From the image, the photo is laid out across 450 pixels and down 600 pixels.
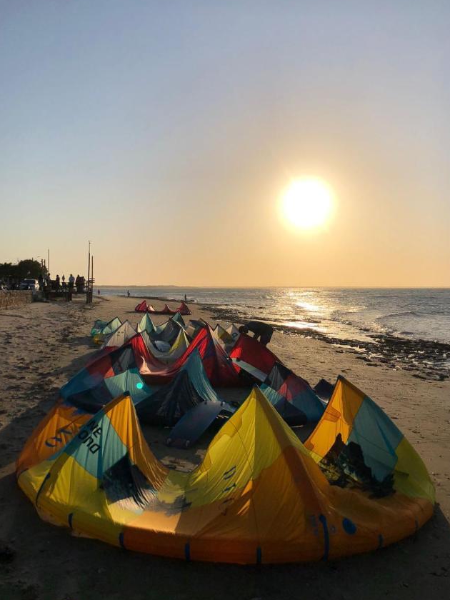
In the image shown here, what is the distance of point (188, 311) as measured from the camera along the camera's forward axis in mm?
39519

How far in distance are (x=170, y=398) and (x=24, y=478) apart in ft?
11.2

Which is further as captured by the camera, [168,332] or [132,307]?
[132,307]

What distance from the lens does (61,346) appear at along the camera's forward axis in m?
16.6

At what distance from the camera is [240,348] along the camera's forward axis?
42.1 ft

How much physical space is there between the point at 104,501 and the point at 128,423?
41.6 inches

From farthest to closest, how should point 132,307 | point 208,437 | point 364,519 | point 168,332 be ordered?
point 132,307, point 168,332, point 208,437, point 364,519

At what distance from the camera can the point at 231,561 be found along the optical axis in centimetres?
410

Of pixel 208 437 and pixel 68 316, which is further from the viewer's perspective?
pixel 68 316

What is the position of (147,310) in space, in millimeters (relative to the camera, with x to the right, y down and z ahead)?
(-6677, 924, 38007)

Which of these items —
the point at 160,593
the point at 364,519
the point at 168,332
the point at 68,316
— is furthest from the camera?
the point at 68,316

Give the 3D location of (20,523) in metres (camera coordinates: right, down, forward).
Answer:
(-2.22, 2.44, 4.80)

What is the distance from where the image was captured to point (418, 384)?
1334cm

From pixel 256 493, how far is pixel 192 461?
2383mm

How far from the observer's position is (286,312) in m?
55.3

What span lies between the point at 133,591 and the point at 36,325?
19.6 meters

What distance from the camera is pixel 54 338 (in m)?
18.2

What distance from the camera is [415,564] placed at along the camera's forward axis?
432 centimetres

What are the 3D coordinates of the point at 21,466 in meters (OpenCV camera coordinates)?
(-2.68, 2.19, 5.80)

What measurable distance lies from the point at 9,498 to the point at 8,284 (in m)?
48.4

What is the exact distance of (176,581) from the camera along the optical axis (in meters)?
3.97

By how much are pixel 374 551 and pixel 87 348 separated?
1365 cm

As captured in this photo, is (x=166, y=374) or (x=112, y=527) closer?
(x=112, y=527)
